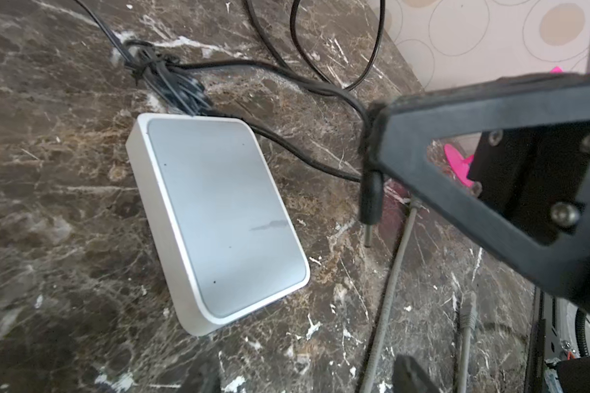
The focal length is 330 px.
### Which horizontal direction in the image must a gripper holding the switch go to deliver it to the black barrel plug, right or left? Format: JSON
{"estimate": "right"}

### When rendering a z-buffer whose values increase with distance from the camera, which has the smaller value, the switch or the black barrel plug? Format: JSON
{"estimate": "the black barrel plug"}

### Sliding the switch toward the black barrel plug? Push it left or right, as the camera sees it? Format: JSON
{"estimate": "right"}

